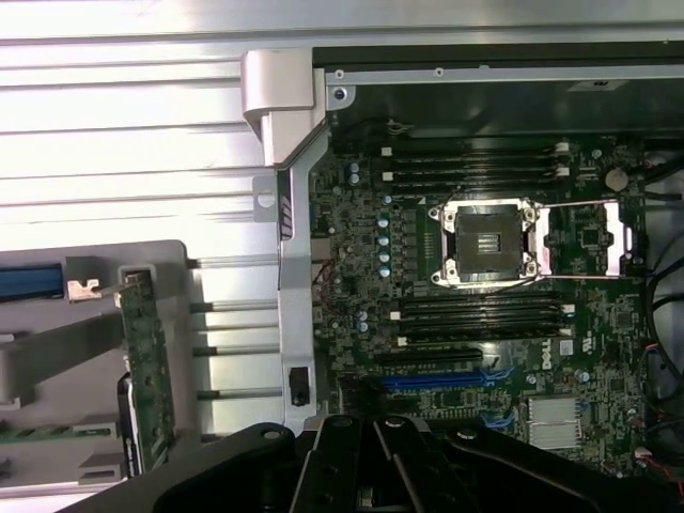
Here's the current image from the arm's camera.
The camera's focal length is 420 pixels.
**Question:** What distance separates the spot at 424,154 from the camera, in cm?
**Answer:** 35.3 cm

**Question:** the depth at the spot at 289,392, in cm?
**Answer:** 21.0 cm

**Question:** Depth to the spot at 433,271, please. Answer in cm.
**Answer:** 35.8 cm

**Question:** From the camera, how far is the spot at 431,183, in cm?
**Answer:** 35.5 cm

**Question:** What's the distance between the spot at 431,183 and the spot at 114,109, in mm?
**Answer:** 284 mm

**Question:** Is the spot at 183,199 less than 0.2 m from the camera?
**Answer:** no

